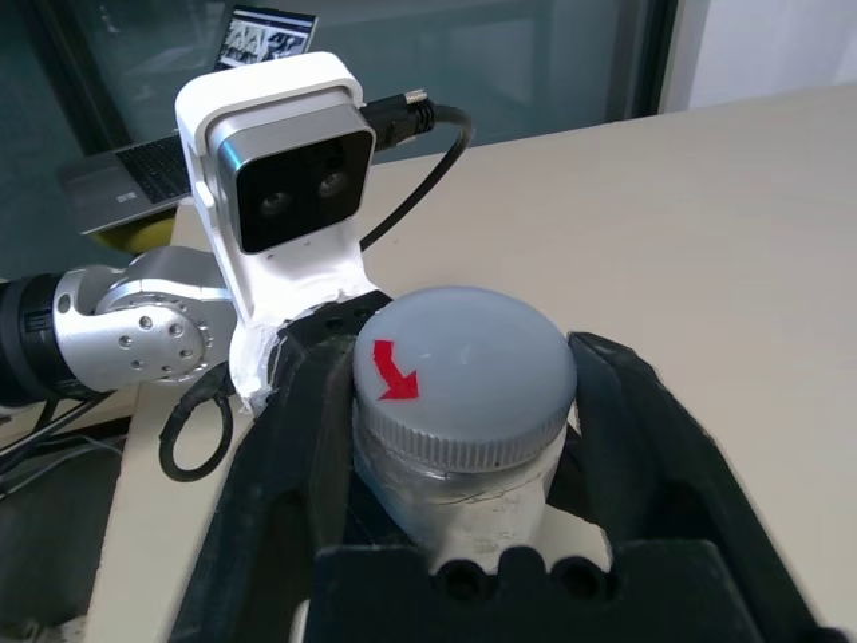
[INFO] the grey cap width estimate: 2 inches
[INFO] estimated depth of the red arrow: 4 inches
